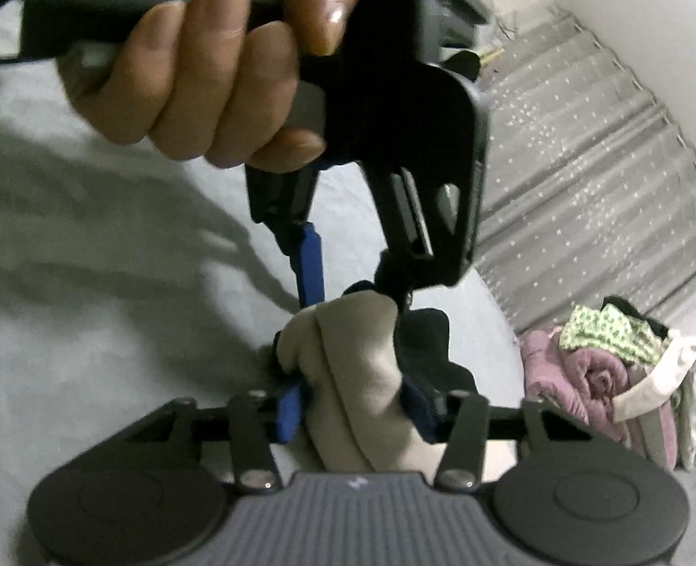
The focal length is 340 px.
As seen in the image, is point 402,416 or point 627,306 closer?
point 402,416

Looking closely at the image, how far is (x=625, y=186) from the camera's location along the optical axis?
5.998ft

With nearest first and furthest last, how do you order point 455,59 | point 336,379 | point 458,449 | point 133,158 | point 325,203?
point 458,449 → point 336,379 → point 133,158 → point 325,203 → point 455,59

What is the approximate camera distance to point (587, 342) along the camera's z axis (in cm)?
81.9

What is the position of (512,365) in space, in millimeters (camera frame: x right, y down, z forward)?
(440, 218, 805)

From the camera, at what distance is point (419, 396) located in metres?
0.103

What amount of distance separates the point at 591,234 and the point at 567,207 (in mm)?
279

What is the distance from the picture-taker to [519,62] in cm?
215.9

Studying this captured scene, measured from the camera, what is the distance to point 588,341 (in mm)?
819

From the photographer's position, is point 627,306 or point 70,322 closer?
point 70,322

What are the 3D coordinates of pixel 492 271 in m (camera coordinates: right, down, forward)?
(1.078, -0.096, 2.361)

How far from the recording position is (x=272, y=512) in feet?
0.148

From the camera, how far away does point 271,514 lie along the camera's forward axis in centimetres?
4.5

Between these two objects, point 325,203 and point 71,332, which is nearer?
point 71,332

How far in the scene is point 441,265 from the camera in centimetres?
15.1

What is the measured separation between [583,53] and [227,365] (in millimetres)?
3427

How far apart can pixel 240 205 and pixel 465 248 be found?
157 millimetres

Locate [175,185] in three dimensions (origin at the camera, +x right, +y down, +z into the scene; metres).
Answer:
(-0.105, -0.060, 0.179)

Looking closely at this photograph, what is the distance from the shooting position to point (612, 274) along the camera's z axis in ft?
6.291

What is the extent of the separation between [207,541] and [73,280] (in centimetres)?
11.7

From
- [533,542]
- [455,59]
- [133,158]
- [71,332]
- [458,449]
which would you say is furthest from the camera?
[455,59]

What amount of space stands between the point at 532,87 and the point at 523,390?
8.418 feet

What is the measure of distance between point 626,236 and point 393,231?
105.44 inches
